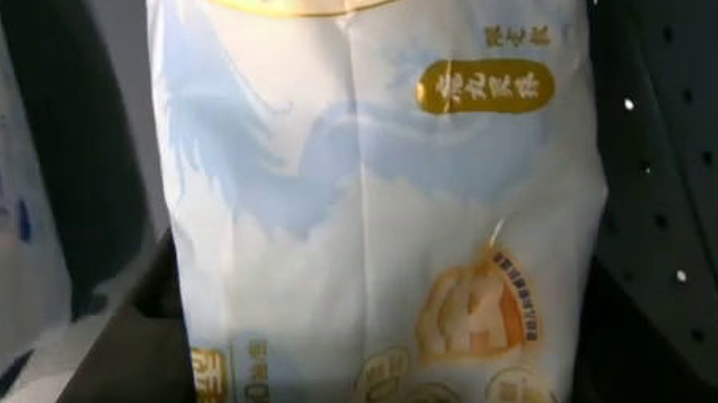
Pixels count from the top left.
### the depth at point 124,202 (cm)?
17.4 cm

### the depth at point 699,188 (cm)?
20.8 cm

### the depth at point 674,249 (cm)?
22.4 cm

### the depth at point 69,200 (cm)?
17.1 cm

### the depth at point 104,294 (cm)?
17.1 cm

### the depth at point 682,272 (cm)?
22.4 cm

